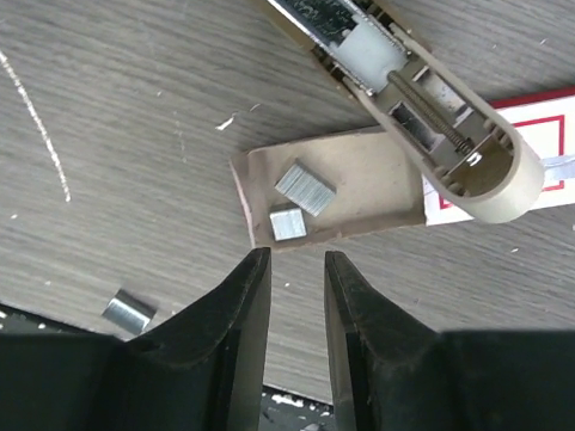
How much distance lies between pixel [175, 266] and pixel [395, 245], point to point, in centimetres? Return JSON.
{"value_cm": 9.1}
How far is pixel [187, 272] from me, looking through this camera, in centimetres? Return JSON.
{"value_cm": 20.0}
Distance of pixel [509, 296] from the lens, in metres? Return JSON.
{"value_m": 0.193}
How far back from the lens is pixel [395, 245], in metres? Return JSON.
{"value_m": 0.187}
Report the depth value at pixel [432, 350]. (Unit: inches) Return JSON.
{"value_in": 1.6}
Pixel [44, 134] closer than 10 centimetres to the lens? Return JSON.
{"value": false}
